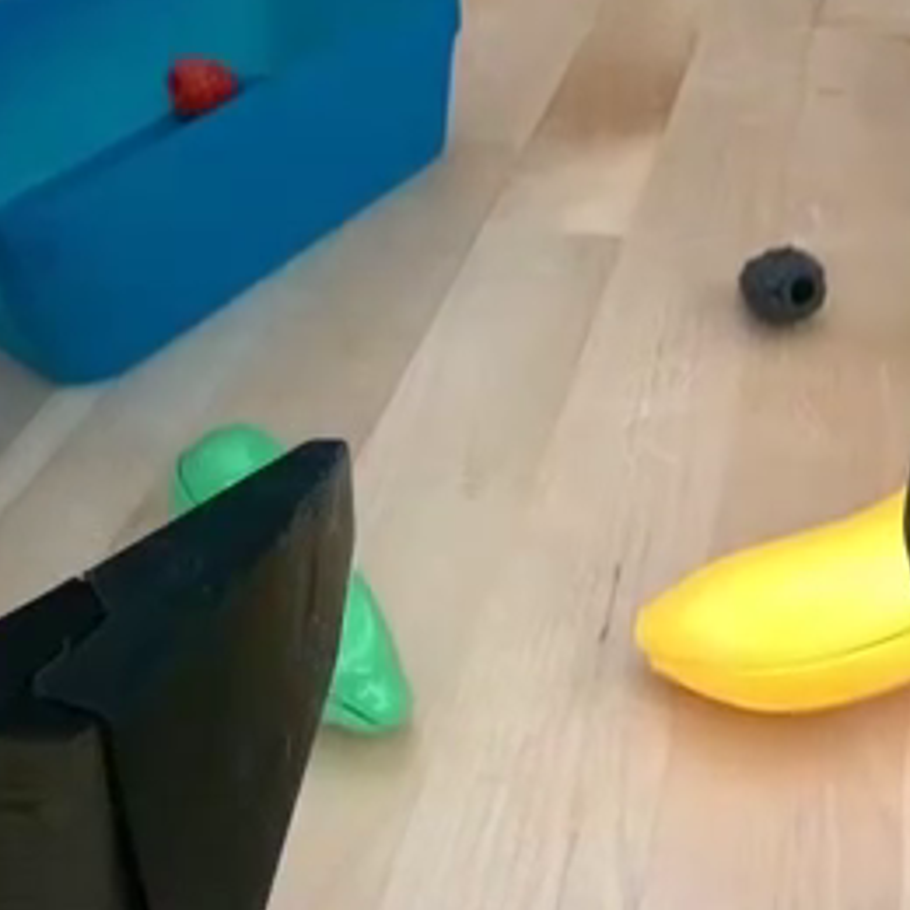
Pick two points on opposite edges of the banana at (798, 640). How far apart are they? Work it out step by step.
True size ≈ 3.3 cm
Edge pixels: (763, 546), (823, 707)
Size in pixels = sqrt((823 - 763)^2 + (707 - 546)^2) = 172 px
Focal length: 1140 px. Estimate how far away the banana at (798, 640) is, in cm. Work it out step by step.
Distance = focal length * true size / size in pixels = 1140 * 3.3 / 172 = 21.9 cm
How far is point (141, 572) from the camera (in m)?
0.08
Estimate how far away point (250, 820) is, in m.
0.08
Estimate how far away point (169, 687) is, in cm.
6.8
